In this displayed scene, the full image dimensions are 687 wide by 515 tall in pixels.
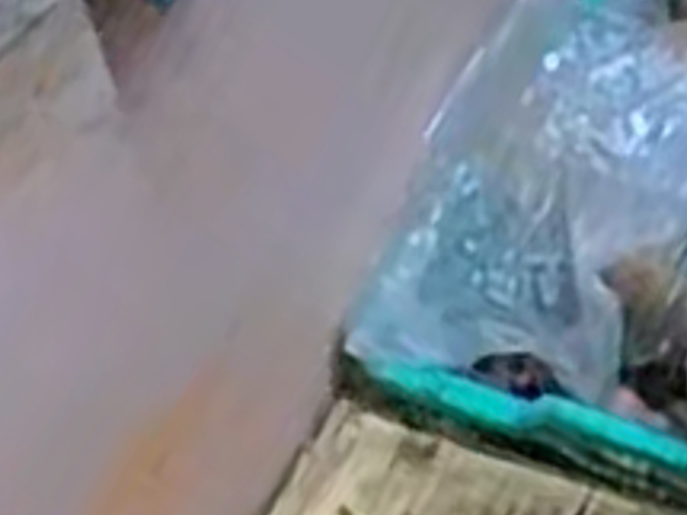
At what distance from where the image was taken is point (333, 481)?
87.5 cm

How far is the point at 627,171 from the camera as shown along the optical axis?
0.854 m

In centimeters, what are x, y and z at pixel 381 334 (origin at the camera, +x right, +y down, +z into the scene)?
(1.8, 3.5, 87.6)

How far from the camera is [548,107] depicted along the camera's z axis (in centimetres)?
86.8

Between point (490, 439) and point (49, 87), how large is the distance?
326mm

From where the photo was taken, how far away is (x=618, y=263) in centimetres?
84.2

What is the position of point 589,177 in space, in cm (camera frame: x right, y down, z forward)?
(11.0, -3.6, 85.3)

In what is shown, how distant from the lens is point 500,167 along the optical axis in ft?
2.864

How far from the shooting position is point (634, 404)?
0.917 meters

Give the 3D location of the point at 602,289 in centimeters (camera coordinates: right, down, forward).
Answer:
(11.4, 1.4, 83.8)

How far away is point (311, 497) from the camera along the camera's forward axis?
0.871 metres

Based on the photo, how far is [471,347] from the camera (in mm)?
864

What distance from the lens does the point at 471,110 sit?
0.889 meters
